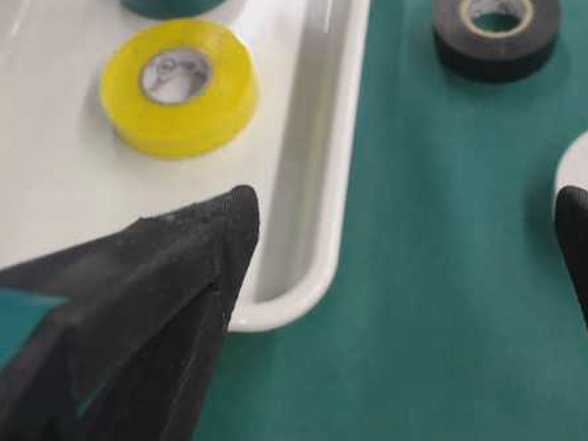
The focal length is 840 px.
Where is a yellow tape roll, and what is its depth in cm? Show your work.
Pixel: (179, 84)
Edge pixels: (108, 115), (250, 64)
Span in the image = √((250 - 108)² + (115 - 64)²) = 151 px
Real span ≈ 7.3 cm
Depth = focal length · real span / span in the image = 840 · 7.3 / 151 = 40.6 cm
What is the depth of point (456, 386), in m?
0.350
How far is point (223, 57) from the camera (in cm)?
42.2
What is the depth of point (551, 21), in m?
0.432
